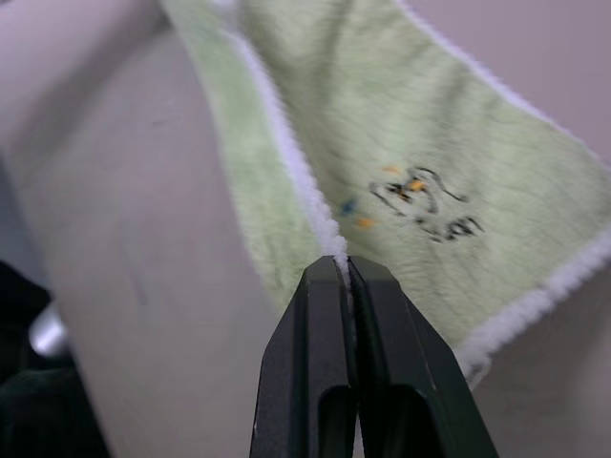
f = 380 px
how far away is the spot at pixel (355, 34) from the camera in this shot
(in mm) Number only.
222
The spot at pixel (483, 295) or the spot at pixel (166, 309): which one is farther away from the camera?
spot at pixel (166, 309)
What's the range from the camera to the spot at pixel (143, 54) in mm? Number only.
312
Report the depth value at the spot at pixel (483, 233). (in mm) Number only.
124
